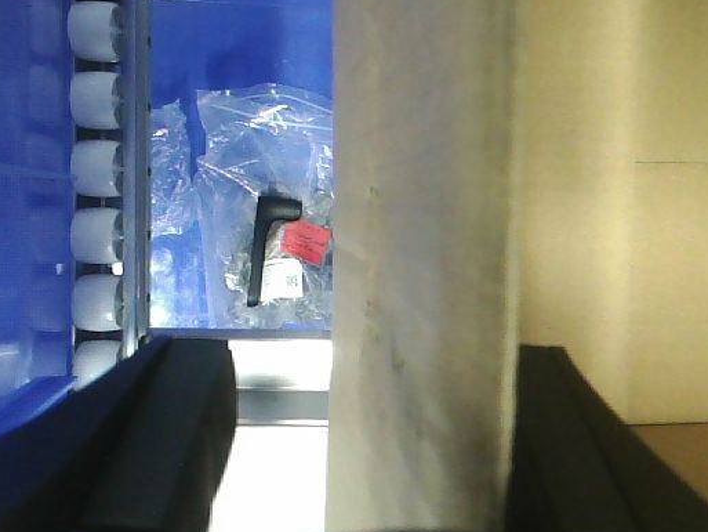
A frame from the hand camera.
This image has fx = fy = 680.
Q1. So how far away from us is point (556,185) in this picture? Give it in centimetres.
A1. 33.2

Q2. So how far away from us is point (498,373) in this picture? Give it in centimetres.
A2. 7.8

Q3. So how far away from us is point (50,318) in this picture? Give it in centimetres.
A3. 36.9

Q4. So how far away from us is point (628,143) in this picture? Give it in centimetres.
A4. 33.4

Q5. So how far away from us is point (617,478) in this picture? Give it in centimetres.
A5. 8.4

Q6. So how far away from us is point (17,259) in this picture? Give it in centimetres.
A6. 32.6

